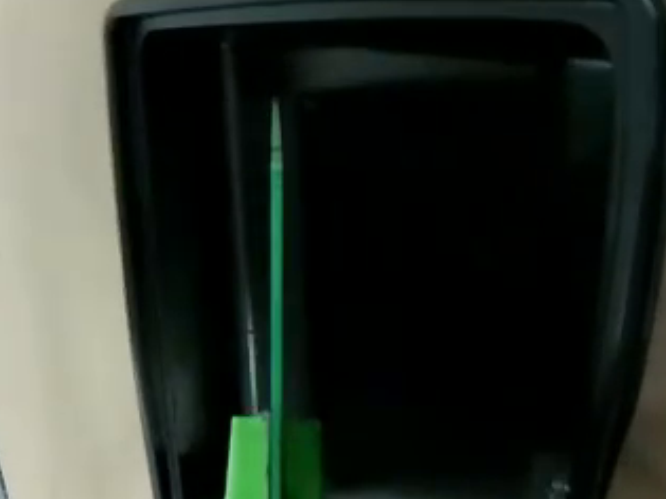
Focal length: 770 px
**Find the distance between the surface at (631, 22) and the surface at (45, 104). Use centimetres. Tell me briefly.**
roughly 26.5 centimetres

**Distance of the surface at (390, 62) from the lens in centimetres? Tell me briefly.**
I'd estimate 14.0 centimetres.

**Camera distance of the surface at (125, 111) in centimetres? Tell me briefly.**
About 18.2 centimetres from the camera.

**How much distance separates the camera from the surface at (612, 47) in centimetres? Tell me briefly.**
9.2 centimetres, roughly.

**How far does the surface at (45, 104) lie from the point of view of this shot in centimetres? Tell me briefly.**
Looks like 29.7 centimetres.

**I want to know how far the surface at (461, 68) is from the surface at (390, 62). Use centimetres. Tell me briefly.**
It's about 1.4 centimetres.

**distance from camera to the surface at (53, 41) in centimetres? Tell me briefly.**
27.7 centimetres from the camera.

